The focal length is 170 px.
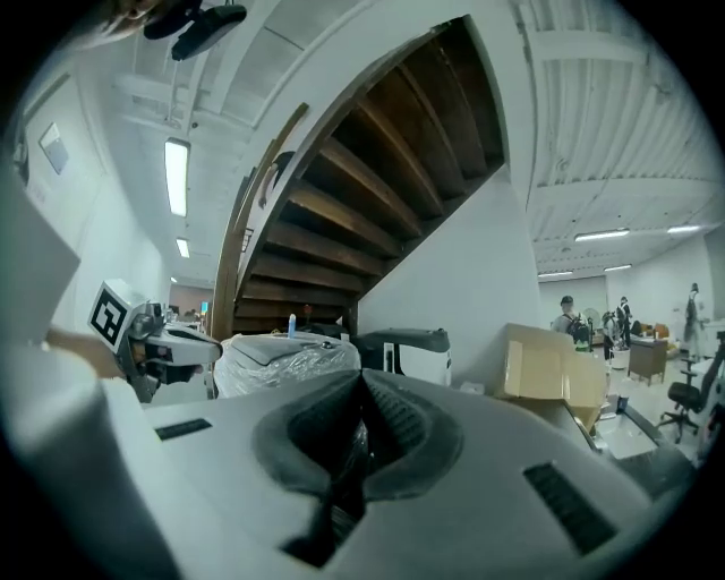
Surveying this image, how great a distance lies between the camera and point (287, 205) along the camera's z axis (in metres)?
0.807

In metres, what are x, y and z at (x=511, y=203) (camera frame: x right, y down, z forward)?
(1.246, -0.713, 1.081)

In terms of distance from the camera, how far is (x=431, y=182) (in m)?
1.107

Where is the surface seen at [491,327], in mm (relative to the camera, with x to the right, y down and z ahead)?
(998, 316, 1137)

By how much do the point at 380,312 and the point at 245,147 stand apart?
2028mm

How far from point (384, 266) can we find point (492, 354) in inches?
49.04

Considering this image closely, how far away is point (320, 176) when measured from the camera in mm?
781

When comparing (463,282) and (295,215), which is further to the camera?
(463,282)

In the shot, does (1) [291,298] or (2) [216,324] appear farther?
(1) [291,298]

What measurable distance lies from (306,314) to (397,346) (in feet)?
2.666

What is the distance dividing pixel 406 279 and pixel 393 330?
22.12 inches

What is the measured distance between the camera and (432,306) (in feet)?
4.719

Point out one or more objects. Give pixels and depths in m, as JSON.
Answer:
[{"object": "wooden staircase", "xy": [374, 194], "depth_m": 0.935}, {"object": "washing machine", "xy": [407, 350], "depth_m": 1.004}]

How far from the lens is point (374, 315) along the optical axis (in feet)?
5.940

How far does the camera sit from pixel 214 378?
1.970ft

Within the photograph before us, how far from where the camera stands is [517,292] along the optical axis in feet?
3.437

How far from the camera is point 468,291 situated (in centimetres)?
126.5

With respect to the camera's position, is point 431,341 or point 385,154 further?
point 431,341
